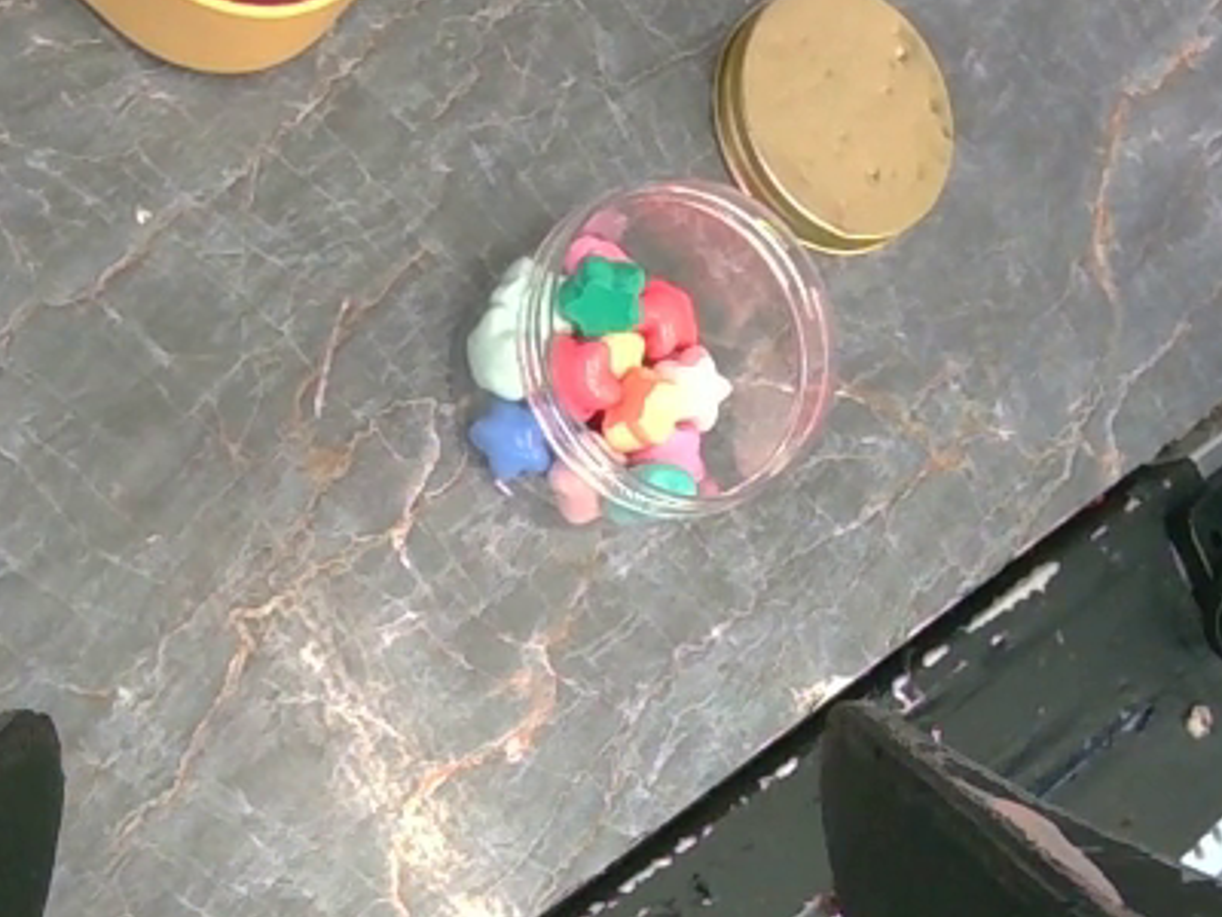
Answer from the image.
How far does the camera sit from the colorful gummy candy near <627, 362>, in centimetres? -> 35.9 centimeters.
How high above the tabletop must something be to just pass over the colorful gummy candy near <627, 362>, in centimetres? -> 3.6 centimeters.
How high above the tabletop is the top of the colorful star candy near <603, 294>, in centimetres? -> 3.7 centimeters.
